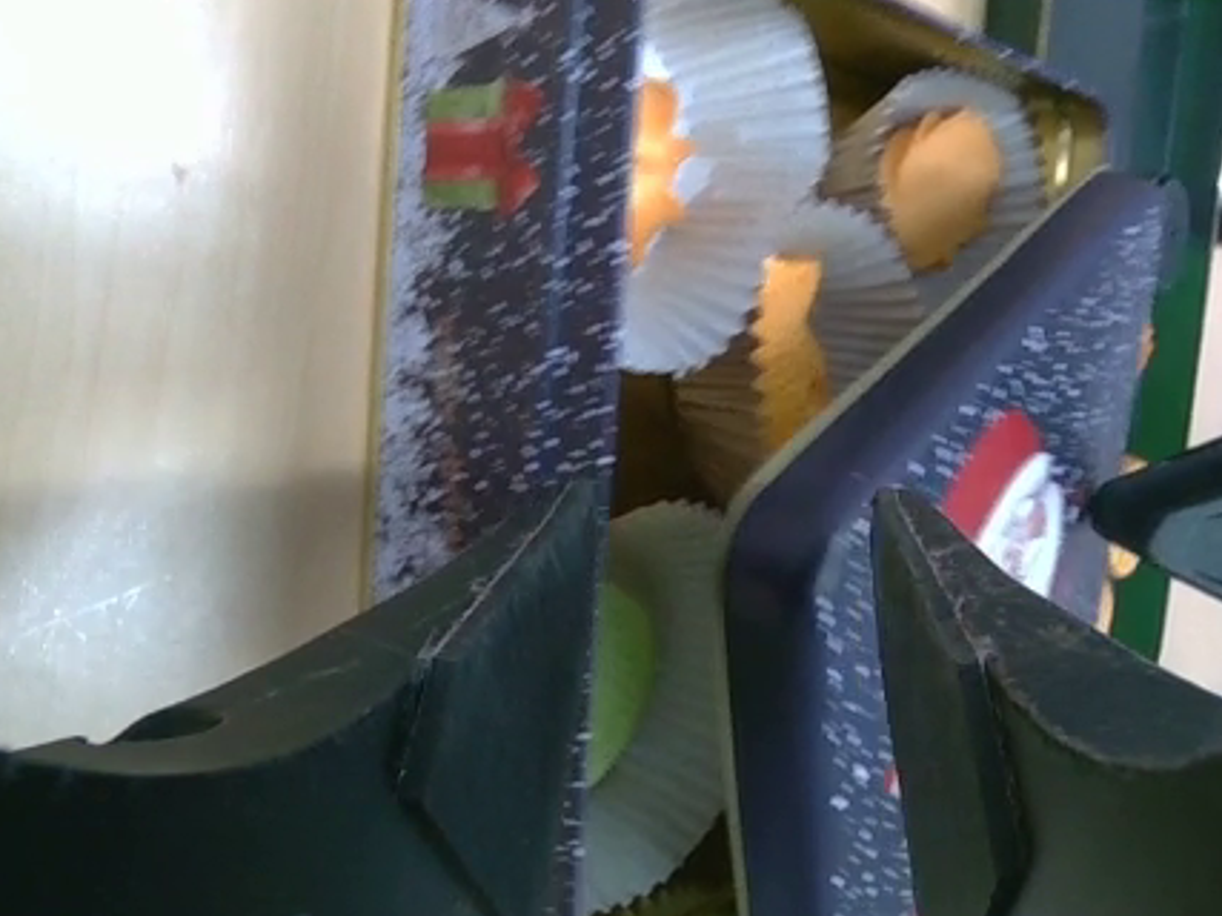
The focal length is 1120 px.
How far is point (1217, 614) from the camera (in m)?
0.613
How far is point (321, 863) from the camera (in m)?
0.063
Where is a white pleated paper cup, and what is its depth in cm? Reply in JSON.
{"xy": [659, 800], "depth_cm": 19.3}
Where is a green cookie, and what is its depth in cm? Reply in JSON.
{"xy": [628, 639], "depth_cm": 19.5}
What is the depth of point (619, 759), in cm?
19.7
